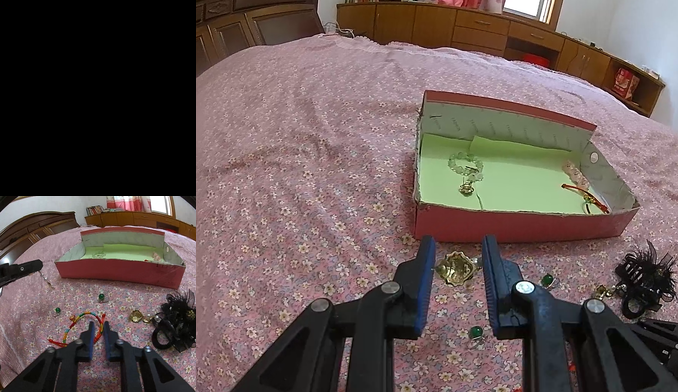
- What's the spatial distance between the gold brooch located at <454, 269> and the bed located at <288, 171>? Tell me briefly.
- Close to 248mm.
- What's the spatial distance between the box located at <516, 226> and the point at <457, 108>? Tell me briefly.
- Close to 172mm.
- What's the spatial distance between the point at <623, 249> and the point at <463, 313>? Tell me briefly.
- Close to 217mm.
- What's the spatial distance between the point at <441, 337> and the point at <507, 55>? Tell me briefly.
- Close to 2454mm.
- What's the spatial distance between the point at <564, 318> and the point at <370, 358>? Tell me briefly.
- Close to 60mm.
